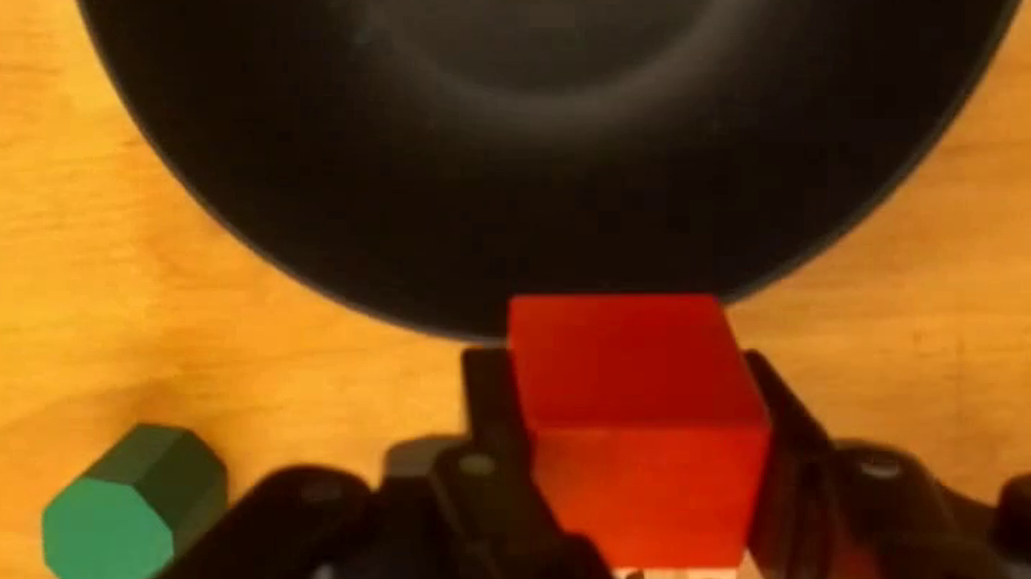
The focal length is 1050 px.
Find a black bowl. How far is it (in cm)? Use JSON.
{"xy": [475, 116], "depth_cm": 25.2}
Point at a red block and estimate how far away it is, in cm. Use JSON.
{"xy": [647, 422], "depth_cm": 13.9}
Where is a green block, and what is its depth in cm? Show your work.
Pixel: (149, 496)
Opposite edges: (58, 577), (206, 446)
Apparent size = √((206 - 58)² + (577 - 446)²) = 198 px
Real size ≈ 5.1 cm
Distance from the camera = focal length × real size / apparent size = 1050 × 5.1 / 198 = 27.0 cm
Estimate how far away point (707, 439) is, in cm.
13.9
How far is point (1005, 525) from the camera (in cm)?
11.9
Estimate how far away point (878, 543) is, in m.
0.11
